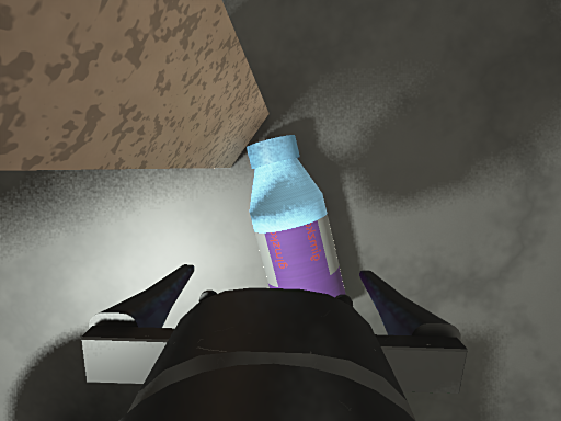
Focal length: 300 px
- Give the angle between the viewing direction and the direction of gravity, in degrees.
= 8
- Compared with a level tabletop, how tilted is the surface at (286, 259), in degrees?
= 16
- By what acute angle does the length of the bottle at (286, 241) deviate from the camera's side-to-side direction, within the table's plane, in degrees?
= 76
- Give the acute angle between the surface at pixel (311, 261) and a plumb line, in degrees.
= 72
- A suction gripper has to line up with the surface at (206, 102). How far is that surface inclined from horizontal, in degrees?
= 90
